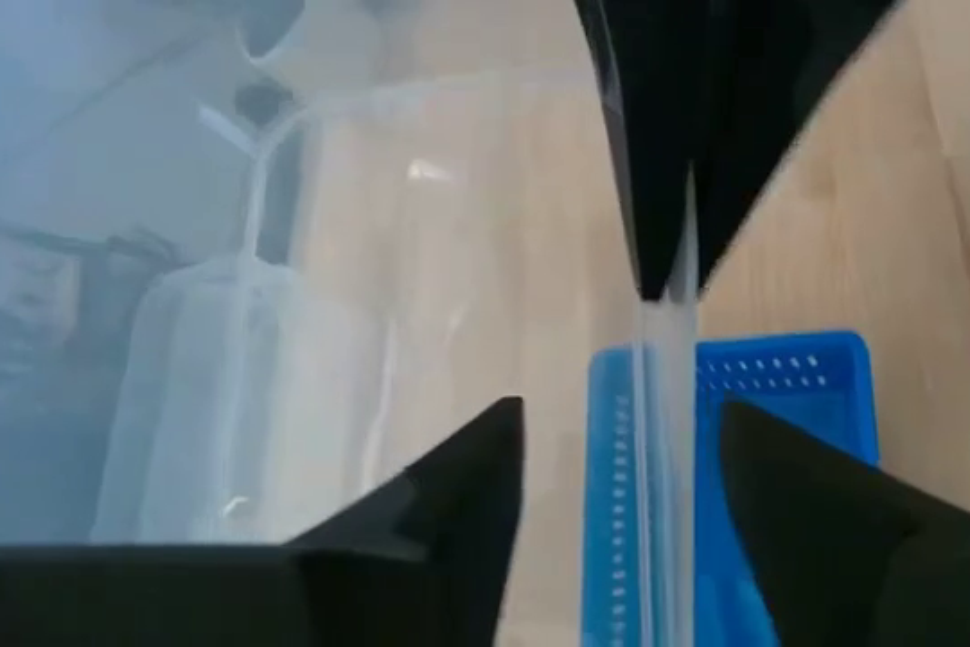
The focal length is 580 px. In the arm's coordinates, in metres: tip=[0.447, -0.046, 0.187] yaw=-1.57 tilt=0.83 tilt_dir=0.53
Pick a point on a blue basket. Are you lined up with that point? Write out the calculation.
Blue basket: pixel (800, 374)
Going straight down, the gripper lands at: (793, 490)
Gap right in the image ≈ 0.013 m
Gap up in the image ≈ 0.045 m
Image right, in the arm's axes = (cos(yaw), sin(yaw)) = (cos(-1.57), sin(-1.57)) = (0.001, -1.000)
Image up, in the arm's axes = (-sin(yaw), cos(yaw)) = (1.000, 0.001)
Move = gap right × image right + gap up × image up = 0.013 × (0.001, -1.000) + 0.045 × (1.000, 0.001) = (0.045, -0.013) m
Target = tip + move = (0.447, -0.046) + (0.045, -0.013) = (0.492, -0.059) m
Length of the move = √(0.045² + (-0.013)²) = 0.047 m
Lined up (within 0.02 m)? 0.047 ≥ 0.02, so no
